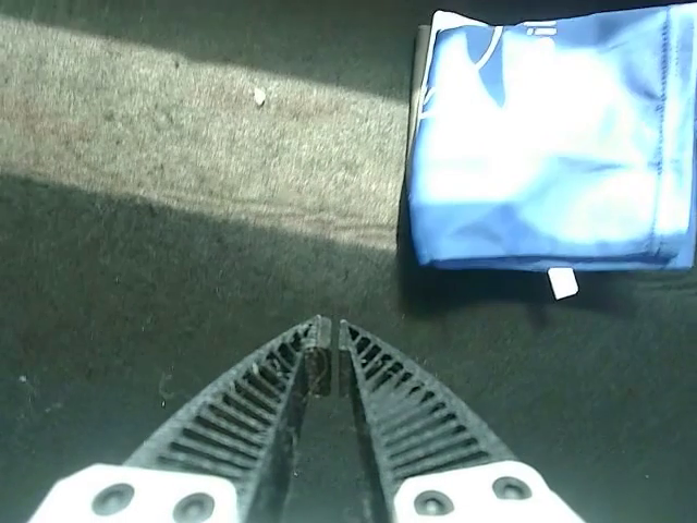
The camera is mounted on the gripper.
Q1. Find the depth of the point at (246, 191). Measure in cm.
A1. 33.0

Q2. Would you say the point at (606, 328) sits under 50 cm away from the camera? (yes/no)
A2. yes

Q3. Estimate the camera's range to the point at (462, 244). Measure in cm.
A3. 28.3

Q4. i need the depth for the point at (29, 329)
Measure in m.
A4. 0.296

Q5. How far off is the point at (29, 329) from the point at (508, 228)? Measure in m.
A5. 0.289

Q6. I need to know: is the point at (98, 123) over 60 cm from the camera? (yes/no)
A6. no

